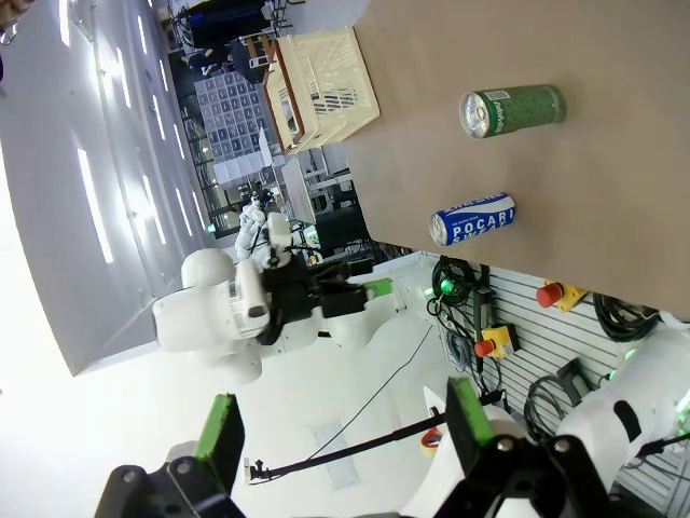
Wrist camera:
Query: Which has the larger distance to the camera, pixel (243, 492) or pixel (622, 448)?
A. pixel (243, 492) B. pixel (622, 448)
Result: A
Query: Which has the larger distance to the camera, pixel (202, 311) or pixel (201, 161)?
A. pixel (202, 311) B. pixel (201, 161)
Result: B
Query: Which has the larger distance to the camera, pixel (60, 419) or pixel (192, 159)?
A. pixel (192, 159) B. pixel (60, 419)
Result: A
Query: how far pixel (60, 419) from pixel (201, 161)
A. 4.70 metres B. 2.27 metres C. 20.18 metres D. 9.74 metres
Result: A
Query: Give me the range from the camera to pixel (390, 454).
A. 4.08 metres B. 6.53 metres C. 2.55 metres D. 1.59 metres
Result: D
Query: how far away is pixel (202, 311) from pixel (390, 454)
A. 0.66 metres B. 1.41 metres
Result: B
